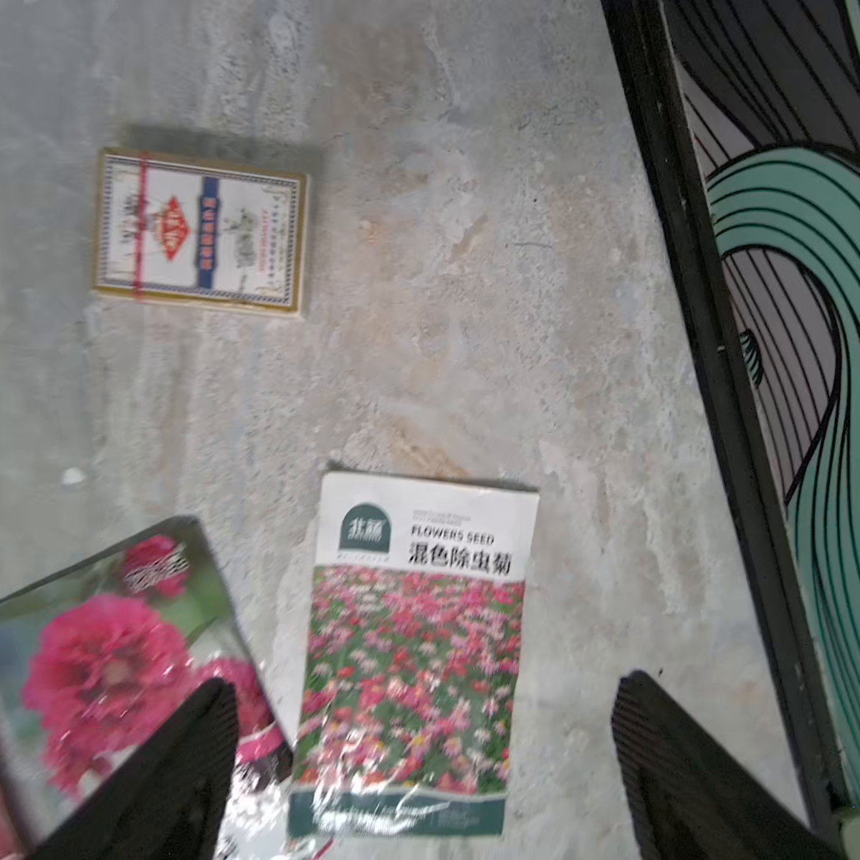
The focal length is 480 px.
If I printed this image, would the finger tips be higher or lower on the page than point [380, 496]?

lower

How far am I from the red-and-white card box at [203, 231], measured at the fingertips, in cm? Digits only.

20

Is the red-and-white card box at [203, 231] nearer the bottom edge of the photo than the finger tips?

no

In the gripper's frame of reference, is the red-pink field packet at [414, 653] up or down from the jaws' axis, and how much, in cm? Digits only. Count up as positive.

-13

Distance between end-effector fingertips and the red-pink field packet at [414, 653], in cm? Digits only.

17

